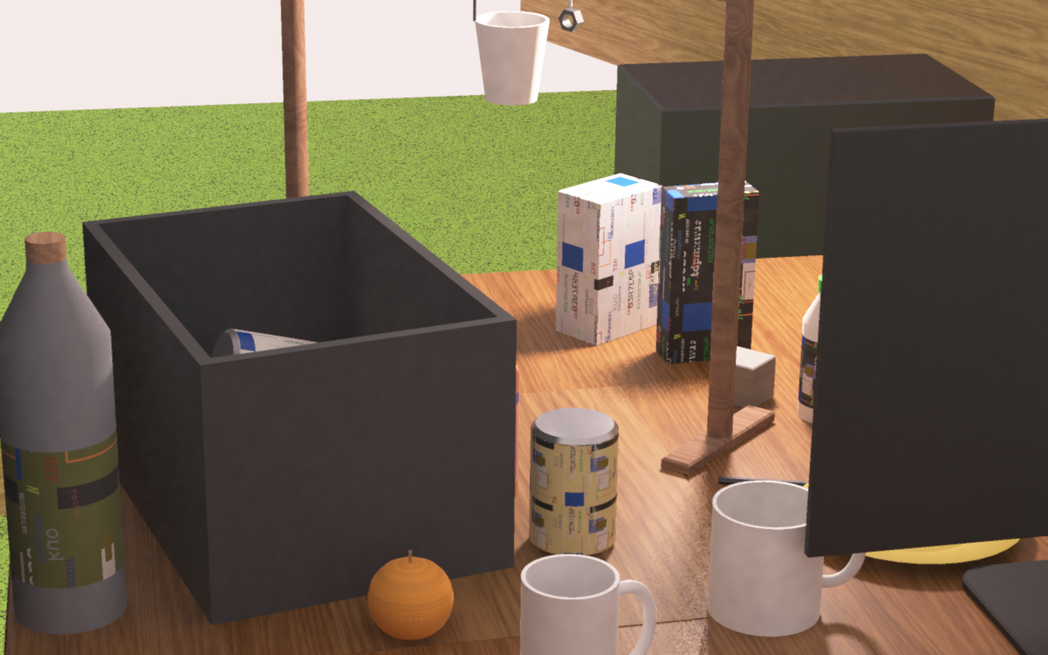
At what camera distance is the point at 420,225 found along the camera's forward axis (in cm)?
532.0

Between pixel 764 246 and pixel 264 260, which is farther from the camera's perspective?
pixel 764 246

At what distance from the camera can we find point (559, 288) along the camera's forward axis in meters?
2.302

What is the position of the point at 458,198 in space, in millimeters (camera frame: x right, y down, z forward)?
(-167, -331, 5535)

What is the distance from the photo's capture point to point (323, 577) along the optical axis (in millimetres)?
1725

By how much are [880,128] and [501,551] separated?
49.3 centimetres

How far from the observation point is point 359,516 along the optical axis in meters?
1.720

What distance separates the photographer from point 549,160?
19.256 feet

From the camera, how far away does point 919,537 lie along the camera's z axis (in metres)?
1.664

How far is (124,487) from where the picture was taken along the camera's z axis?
1932mm

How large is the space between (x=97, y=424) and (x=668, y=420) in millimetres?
652

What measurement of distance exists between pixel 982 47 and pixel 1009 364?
13.311 feet

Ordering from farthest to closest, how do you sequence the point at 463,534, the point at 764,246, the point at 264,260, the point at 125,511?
1. the point at 764,246
2. the point at 264,260
3. the point at 125,511
4. the point at 463,534

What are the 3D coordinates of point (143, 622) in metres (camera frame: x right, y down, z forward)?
(-0.300, 0.233, 1.702)

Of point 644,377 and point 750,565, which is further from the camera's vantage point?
point 644,377

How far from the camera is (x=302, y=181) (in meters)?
2.255

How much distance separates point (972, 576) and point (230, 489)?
1.999 feet
